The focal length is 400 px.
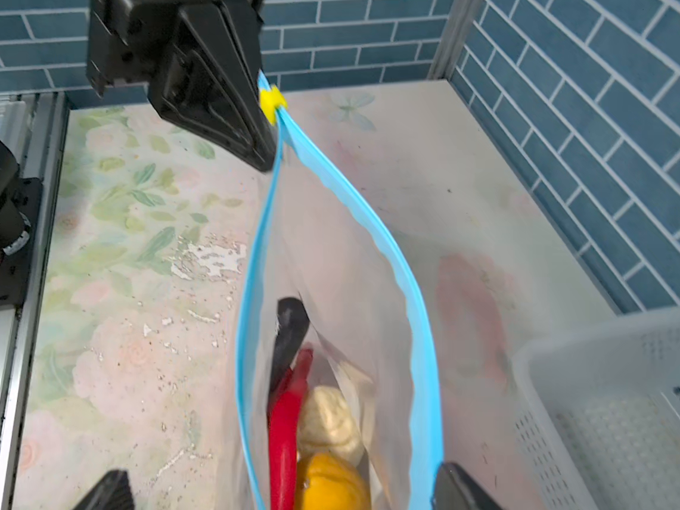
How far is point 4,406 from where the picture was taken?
0.371m

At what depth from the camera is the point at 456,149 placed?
71.9 centimetres

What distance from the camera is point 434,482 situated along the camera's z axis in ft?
0.305

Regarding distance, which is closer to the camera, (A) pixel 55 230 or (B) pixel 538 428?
(B) pixel 538 428

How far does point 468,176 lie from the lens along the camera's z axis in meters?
0.683

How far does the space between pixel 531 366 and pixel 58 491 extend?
0.450 metres

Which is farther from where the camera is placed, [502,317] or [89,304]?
[502,317]

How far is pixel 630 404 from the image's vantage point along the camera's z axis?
1.650ft

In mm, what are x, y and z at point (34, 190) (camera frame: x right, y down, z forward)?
(-427, -83, 502)

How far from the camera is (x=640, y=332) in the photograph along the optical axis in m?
0.439

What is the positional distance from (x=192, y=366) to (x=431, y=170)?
1.519 ft

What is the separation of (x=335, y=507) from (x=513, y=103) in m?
0.669

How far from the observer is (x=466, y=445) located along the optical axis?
0.443 meters

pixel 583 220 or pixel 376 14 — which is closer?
pixel 583 220

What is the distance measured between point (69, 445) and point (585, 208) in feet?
2.331

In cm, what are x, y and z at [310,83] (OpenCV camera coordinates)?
(-6.3, -31.9, 80.3)

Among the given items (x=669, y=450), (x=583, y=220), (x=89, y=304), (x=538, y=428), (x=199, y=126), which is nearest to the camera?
(x=199, y=126)

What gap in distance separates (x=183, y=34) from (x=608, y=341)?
0.440 metres

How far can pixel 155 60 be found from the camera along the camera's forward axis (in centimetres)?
19.4

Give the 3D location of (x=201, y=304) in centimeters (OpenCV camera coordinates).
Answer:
(-17.0, 5.8, 47.0)

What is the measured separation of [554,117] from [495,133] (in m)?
0.126

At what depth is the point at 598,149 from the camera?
1.994ft

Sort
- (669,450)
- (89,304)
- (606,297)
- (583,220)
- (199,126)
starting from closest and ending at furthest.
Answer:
(199,126) → (89,304) → (669,450) → (606,297) → (583,220)
